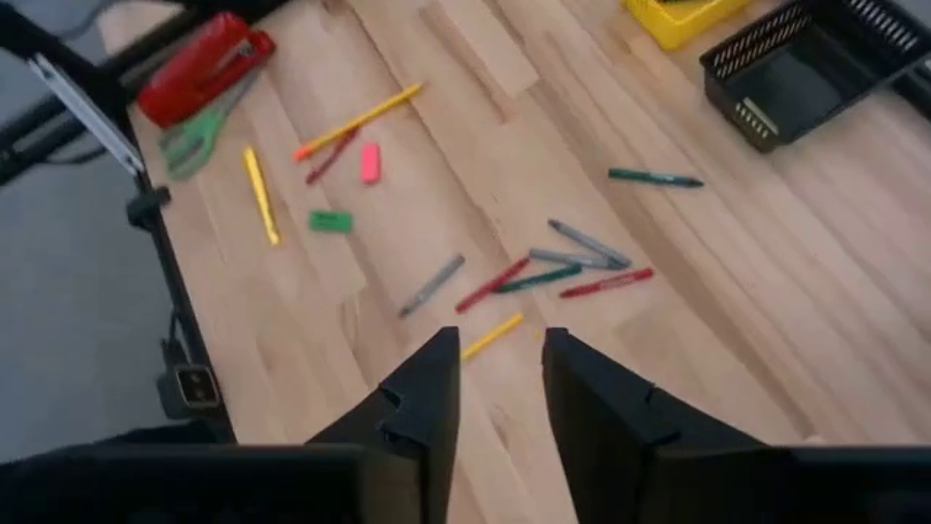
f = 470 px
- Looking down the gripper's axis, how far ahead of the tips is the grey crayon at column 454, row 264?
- 0.353 m from the fingertips.
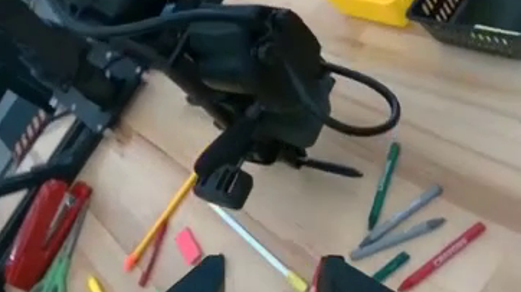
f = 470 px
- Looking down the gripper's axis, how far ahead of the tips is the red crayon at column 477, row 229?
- 0.250 m from the fingertips.
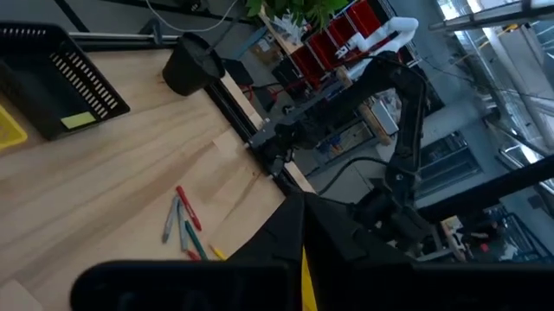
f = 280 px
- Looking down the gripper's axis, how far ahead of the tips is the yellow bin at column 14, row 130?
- 0.178 m from the fingertips.
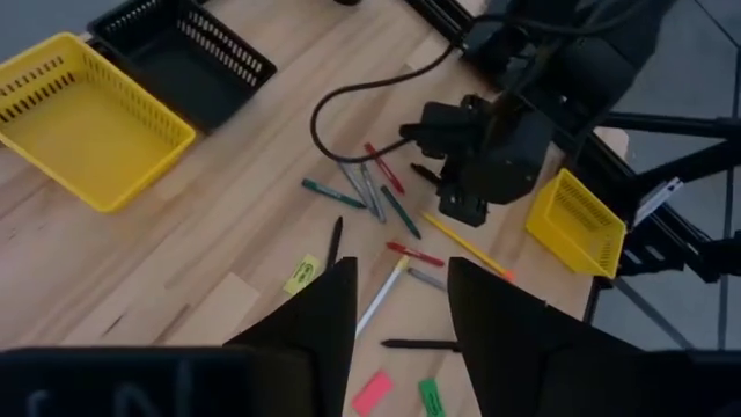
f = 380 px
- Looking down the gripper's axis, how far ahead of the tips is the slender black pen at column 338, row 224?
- 0.335 m from the fingertips.
